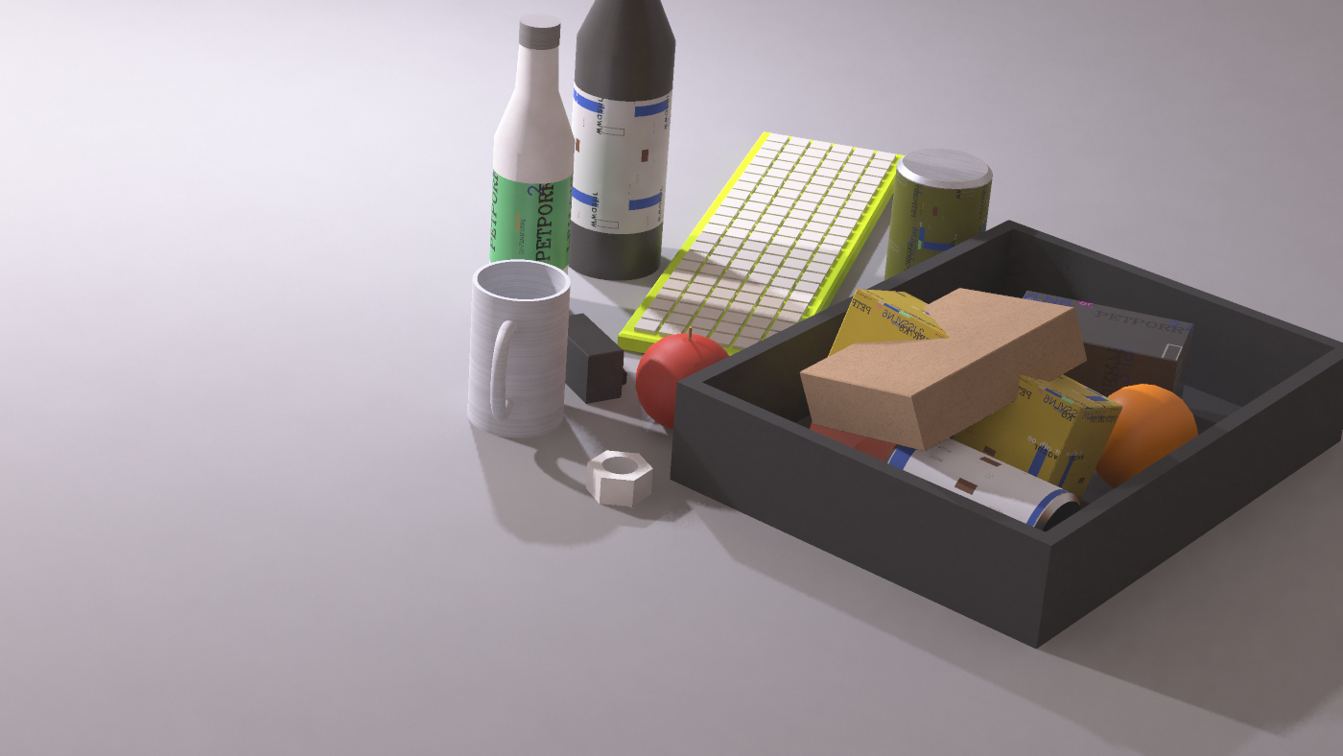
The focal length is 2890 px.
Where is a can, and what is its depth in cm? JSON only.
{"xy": [935, 205], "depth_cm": 219.4}
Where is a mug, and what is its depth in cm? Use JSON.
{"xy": [518, 347], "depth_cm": 198.0}
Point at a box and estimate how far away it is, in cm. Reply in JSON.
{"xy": [944, 370], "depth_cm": 187.0}
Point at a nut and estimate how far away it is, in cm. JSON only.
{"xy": [619, 478], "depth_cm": 192.8}
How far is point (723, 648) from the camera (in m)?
1.786
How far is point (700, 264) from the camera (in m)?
2.249
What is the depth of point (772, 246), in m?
2.289
